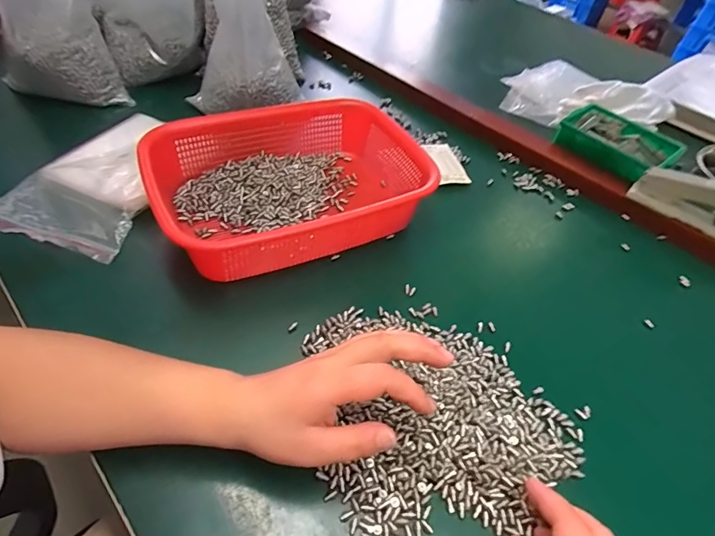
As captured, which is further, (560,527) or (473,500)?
(473,500)

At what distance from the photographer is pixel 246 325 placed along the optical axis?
57.3 cm

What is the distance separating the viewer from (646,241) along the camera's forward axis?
54.1 cm

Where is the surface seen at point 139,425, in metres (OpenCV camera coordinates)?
(-0.143, 0.104, 0.281)

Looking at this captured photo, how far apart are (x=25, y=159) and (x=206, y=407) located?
70.5cm

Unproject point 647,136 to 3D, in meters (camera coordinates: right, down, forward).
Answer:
(0.413, -0.187, 0.608)

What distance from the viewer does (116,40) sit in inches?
25.53

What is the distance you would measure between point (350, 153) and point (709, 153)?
471 millimetres

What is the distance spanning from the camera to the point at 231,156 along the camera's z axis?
0.524m

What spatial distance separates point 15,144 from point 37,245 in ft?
1.348

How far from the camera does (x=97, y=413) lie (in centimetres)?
27.6

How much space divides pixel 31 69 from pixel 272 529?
26.08 inches

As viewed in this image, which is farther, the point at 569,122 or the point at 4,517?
the point at 569,122

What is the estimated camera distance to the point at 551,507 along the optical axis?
0.278m

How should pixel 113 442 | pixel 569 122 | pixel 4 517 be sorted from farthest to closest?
1. pixel 569 122
2. pixel 4 517
3. pixel 113 442

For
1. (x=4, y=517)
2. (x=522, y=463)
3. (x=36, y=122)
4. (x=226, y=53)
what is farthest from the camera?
(x=36, y=122)

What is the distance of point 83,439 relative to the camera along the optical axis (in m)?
0.285

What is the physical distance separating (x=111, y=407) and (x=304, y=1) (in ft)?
2.781

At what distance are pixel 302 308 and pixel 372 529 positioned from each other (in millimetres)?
313

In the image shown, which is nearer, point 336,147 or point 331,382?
point 331,382

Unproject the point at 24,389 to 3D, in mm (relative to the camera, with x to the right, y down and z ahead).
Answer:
(-212, 77, 272)

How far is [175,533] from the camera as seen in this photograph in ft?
0.916

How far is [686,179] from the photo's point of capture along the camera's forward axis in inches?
19.86
